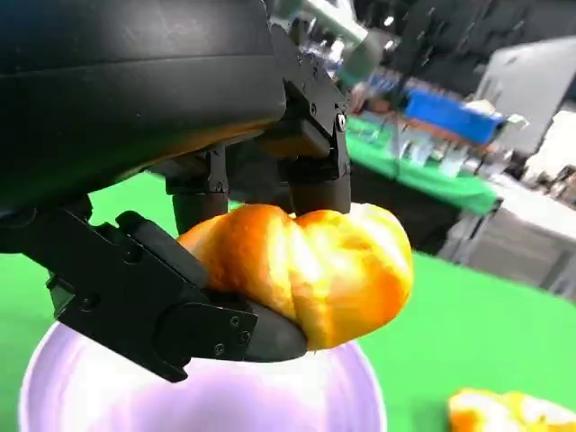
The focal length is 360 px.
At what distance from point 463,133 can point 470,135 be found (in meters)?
0.017

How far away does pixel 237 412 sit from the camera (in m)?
0.203

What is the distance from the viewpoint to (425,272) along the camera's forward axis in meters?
0.498

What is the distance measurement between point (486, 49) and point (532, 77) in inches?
74.69

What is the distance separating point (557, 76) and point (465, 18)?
2.073 meters

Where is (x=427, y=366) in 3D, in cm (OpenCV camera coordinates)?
(11.6, 12.8, 30.1)

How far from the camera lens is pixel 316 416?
0.215 meters

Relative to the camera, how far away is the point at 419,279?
0.469 meters

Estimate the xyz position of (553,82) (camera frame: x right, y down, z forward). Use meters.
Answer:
(0.829, -0.431, 1.113)

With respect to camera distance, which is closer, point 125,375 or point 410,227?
point 125,375

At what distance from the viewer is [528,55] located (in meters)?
1.302

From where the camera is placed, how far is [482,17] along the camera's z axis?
2.735 m

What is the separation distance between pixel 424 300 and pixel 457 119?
27.79 inches

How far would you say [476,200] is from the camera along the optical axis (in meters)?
0.913

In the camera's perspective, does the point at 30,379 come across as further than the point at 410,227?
No

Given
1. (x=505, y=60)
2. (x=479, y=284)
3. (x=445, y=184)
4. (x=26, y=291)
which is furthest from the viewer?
(x=505, y=60)

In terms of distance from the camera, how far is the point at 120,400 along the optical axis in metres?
0.188

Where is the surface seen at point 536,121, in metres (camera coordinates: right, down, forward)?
(0.792, -0.312, 1.138)

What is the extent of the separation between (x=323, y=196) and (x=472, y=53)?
329.7 centimetres

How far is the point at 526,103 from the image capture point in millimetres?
1220

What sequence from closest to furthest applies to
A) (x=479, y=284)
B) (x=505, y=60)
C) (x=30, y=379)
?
(x=30, y=379) < (x=479, y=284) < (x=505, y=60)

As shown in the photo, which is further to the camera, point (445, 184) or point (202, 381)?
point (445, 184)

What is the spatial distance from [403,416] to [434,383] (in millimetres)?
55
